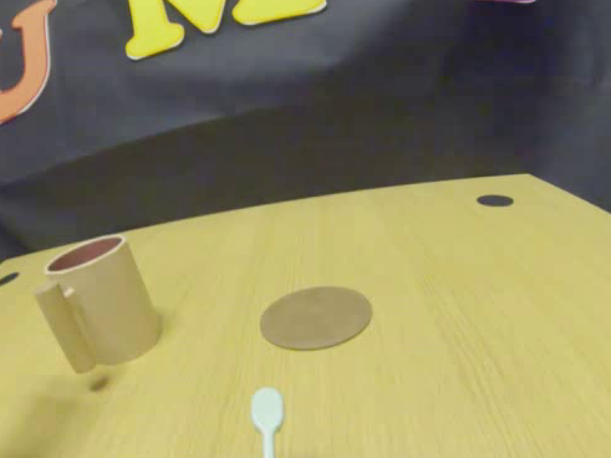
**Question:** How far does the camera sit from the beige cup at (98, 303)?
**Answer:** 10.4 inches.

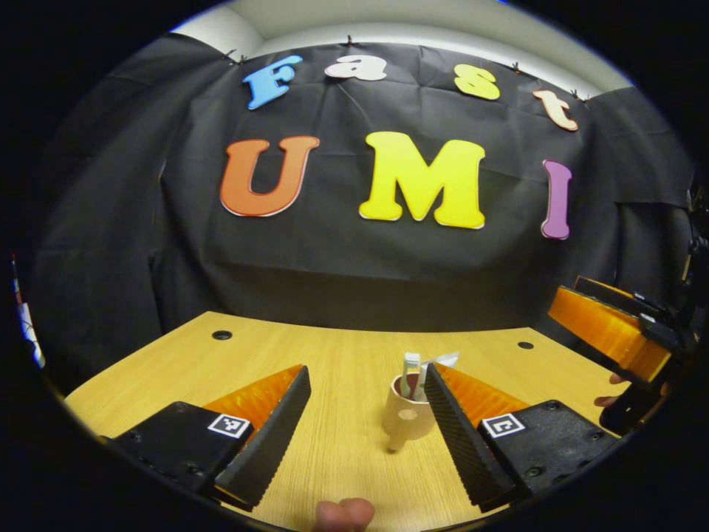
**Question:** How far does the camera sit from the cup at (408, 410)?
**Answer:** 7.8 inches.

